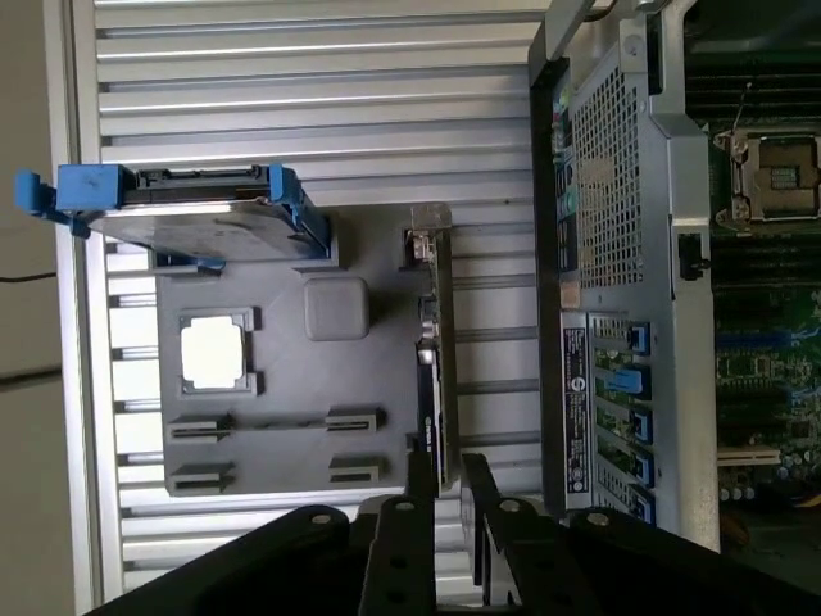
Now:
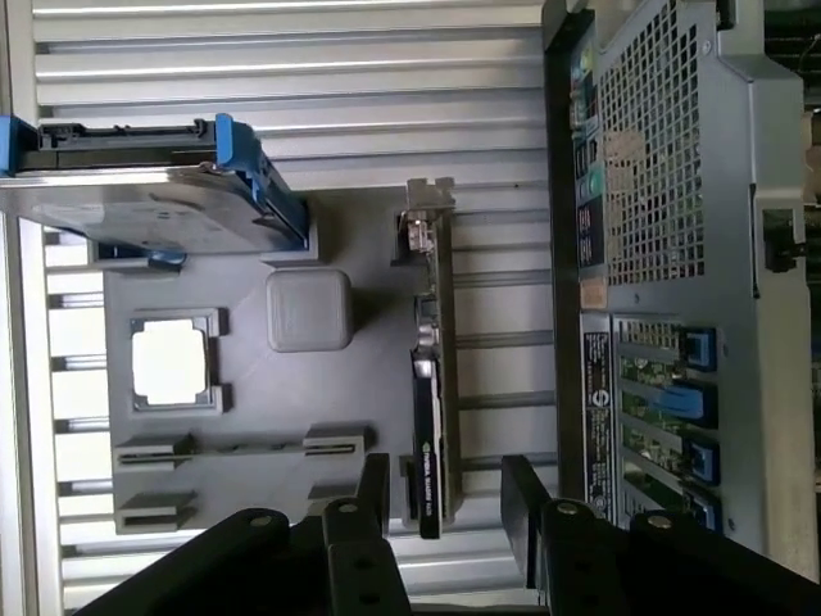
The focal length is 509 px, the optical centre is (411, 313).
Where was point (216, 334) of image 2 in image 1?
[251, 329]
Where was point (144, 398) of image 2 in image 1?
[191, 383]
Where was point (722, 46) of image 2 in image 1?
[653, 107]
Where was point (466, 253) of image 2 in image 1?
[464, 260]
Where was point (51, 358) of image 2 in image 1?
[111, 349]
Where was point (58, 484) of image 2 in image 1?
[117, 456]
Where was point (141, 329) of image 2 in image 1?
[189, 324]
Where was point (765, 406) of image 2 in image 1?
[679, 380]
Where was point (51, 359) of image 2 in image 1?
[111, 351]
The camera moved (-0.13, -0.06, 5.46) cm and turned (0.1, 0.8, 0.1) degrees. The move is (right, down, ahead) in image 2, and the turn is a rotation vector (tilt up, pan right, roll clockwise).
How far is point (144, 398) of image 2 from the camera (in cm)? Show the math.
Match in image 1: (191, 383)
Lens distortion: small
With the camera's turn undone = (191, 383) rotated by (-0.1, -0.8, -0.1) degrees = (183, 385)
Shift in x = 183 - 144 = 39 px
Pixels from centre = 183 - 411 = -228 px
Depth = (focal length · move right - pixels from centre · move ahead) / shift = (509 · (-0.13) - (-228) · 5.46) / 39 = (-66.17 - (-1244.88)) / 39 = 1178.71 / 39 = 30.2 cm
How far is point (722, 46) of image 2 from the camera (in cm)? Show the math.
Match in image 1: (653, 107)
Lens distortion: small
With the camera's turn undone = (653, 107) rotated by (-0.1, -0.8, -0.1) degrees = (644, 109)
Shift in x = 644 - 722 = -78 px
Pixels from centre = 644 - 411 = 233 px
Depth = (focal length · move right - pixels from centre · move ahead) / shift = (509 · (-0.13) - 233 · 5.46) / (-78) = (-66.17 - 1272.18) / (-78) = -1338.35 / (-78) = 17.2 cm
